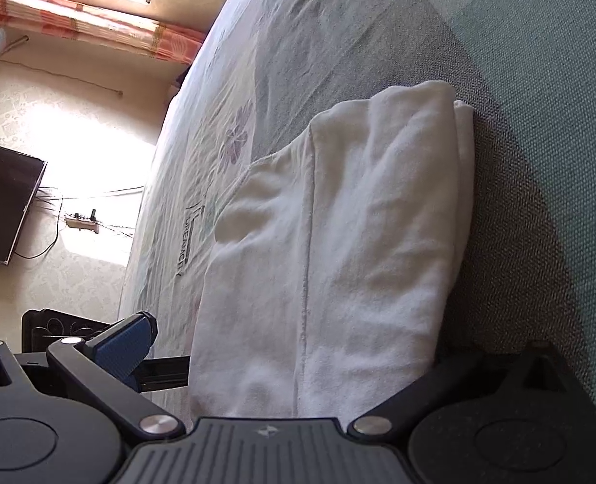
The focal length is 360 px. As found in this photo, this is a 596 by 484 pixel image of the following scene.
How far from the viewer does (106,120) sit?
2255mm

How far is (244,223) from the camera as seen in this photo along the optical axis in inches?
10.04

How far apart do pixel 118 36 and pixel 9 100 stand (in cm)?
93.3

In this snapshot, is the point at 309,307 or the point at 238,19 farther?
the point at 238,19

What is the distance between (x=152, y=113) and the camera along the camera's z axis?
2.51 meters

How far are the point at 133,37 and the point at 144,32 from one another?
0.330ft

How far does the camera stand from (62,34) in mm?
1984

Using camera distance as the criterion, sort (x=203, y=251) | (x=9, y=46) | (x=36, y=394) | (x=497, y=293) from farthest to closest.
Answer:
1. (x=9, y=46)
2. (x=203, y=251)
3. (x=497, y=293)
4. (x=36, y=394)

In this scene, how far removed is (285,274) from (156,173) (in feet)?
3.79

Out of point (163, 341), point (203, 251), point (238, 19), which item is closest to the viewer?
point (203, 251)

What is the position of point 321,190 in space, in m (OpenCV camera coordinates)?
(0.012, -0.025, 0.175)

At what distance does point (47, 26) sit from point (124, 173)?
1435mm

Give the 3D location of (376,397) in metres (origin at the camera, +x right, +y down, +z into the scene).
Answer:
(0.025, 0.049, 0.105)

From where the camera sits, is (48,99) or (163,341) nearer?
(163,341)

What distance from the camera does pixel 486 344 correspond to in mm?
111

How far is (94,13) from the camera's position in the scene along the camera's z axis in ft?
6.27

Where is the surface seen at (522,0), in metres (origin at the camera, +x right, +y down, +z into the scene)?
(0.104, -0.106, 0.113)

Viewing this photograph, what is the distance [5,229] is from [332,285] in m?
2.08

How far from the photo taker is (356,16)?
24.4cm

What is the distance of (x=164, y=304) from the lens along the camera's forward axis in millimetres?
552

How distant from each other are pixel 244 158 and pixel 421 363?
33.7 cm

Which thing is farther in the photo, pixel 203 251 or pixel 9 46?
pixel 9 46

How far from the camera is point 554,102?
101 mm
